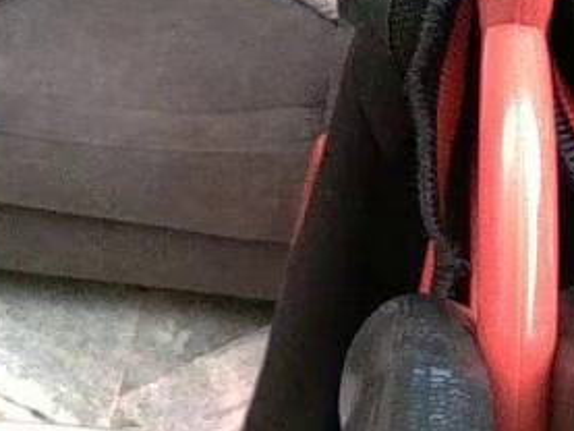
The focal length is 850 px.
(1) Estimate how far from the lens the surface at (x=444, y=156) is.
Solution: 11.8 centimetres
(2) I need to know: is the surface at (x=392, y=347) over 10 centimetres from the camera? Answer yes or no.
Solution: no
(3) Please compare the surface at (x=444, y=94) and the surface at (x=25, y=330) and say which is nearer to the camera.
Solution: the surface at (x=444, y=94)
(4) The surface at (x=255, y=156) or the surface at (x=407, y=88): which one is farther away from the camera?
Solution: the surface at (x=255, y=156)
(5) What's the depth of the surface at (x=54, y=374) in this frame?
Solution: 108.5 centimetres
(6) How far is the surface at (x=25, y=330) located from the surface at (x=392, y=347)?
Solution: 112.0 centimetres
